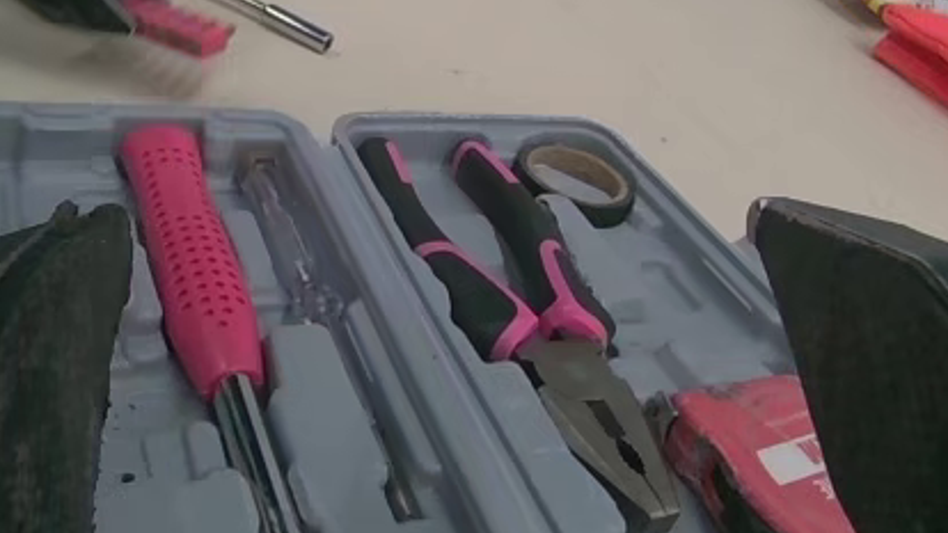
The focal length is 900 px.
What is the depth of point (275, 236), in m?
0.252
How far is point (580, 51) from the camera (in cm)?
45.8
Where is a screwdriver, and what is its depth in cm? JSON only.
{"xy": [259, 17], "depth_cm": 38.4}
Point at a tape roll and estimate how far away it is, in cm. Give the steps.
Pixel: (580, 177)
Edges: (523, 150), (630, 208)
Span in the image = sqrt((630 - 523)^2 + (208 - 150)^2) = 122 px
Physical span: about 4.3 cm
Distance from the camera = focal length * physical span / span in the image = 900 * 4.3 / 122 = 31.7 cm
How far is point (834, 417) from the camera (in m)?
0.084
